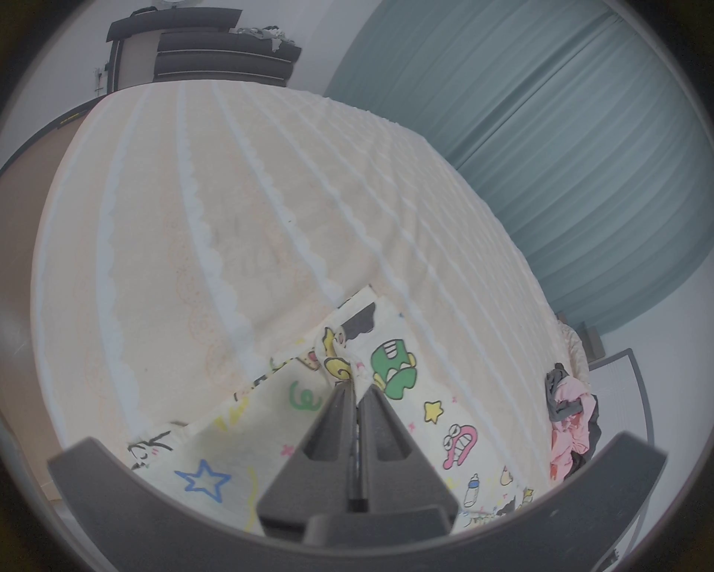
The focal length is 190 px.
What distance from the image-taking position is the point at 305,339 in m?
0.129

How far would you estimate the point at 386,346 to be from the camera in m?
0.151

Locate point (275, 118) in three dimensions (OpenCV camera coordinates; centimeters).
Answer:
(-14.3, -29.8, 26.0)

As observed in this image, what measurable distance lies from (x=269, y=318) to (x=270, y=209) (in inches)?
4.16

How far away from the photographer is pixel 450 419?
152 mm

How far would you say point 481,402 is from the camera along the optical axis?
187 millimetres

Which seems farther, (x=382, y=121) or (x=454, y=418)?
(x=382, y=121)

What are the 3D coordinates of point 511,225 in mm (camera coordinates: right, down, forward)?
(1078, -416, 1077)

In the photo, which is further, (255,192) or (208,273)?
(255,192)

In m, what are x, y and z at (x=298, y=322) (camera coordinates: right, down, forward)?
(-0.041, 0.026, 0.134)

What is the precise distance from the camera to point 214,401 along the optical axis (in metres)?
0.083

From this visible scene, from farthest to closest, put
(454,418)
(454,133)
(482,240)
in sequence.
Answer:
1. (454,133)
2. (482,240)
3. (454,418)

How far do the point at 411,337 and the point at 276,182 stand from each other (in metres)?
0.209

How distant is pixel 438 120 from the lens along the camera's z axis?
3.500 ft

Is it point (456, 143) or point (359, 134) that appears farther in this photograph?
point (456, 143)

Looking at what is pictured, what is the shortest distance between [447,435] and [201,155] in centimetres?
38.0

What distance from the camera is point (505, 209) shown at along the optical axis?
106.4cm

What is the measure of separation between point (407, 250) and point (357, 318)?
13.5 centimetres

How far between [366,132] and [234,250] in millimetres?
517

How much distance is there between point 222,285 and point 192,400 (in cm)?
7.5

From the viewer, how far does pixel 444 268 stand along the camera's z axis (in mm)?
276

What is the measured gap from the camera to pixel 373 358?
0.142 meters

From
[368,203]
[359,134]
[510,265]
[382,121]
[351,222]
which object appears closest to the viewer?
[351,222]
